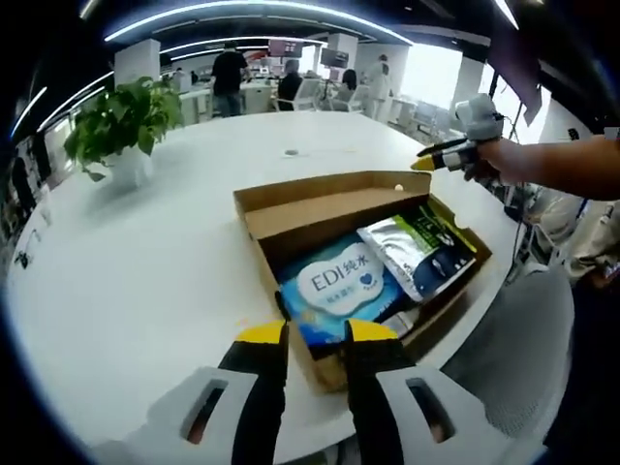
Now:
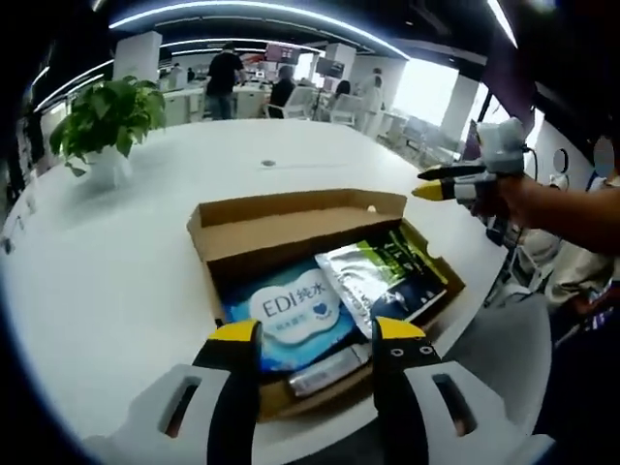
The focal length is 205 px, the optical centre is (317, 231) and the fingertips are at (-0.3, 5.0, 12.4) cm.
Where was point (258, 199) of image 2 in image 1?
[292, 183]
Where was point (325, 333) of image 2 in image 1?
[372, 302]
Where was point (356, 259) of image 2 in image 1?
[393, 231]
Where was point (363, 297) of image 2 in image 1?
[405, 265]
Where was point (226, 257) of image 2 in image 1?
[276, 234]
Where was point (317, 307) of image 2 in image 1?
[363, 278]
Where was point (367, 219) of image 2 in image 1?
[398, 195]
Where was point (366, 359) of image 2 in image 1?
[411, 326]
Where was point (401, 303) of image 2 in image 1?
[438, 269]
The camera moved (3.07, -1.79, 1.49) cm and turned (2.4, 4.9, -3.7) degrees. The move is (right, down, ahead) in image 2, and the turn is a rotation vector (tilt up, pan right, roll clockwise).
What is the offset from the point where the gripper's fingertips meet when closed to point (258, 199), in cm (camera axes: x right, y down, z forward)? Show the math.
Same point in image 1: (292, 183)
Lens distortion: too large to triangulate
Depth by eye ~ 34.1 cm
Right of the camera ~ -10.3 cm
Down from the camera ~ -5.5 cm
From the fingertips = (right, down, depth) - fingertips = (-10.3, -5.5, 34.1) - (-0.3, 5.0, 12.4) = (-10.0, -10.5, 21.7) cm
Between the fingers? no
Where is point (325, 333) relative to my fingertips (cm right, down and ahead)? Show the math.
Same point in image 1: (372, 302)
Lens distortion: too large to triangulate
Depth by eye ~ 20.7 cm
Right of the camera ~ 0.8 cm
Down from the camera ~ 11.4 cm
From the fingertips = (right, down, depth) - fingertips = (0.8, 11.4, 20.7) - (-0.3, 5.0, 12.4) = (1.1, 6.4, 8.3) cm
Between the fingers? no
